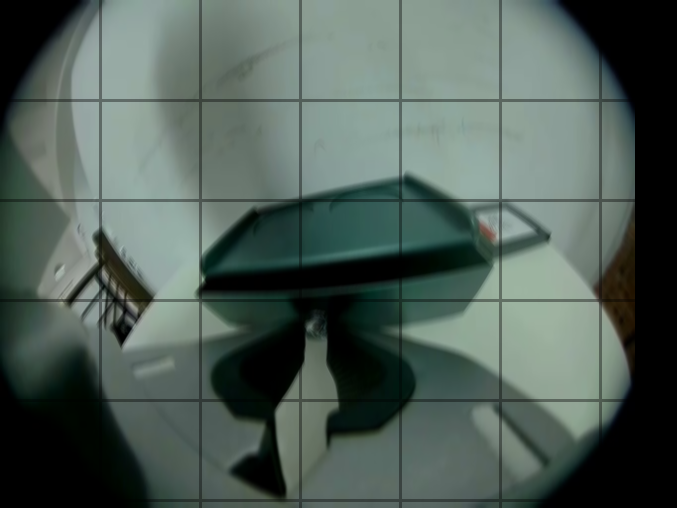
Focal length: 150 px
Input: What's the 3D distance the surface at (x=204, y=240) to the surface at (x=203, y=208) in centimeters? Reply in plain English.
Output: The distance is about 8.3cm.
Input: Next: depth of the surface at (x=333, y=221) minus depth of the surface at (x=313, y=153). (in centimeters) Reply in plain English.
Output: Depth difference is -2.8cm.
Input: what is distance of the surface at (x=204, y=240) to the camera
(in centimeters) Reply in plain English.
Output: I'd estimate 29.5cm.
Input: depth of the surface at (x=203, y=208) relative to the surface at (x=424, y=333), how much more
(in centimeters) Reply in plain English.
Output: Something like 12.8cm.
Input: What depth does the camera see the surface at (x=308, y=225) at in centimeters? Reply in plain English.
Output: Its depth is about 15.2cm.
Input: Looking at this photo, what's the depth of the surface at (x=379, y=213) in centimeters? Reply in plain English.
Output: Its depth is about 13.8cm.
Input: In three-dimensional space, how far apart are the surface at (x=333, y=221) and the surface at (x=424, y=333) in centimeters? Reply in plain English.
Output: approx 14.6cm
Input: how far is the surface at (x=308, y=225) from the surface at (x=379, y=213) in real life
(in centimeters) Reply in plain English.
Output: I get 7.2cm.
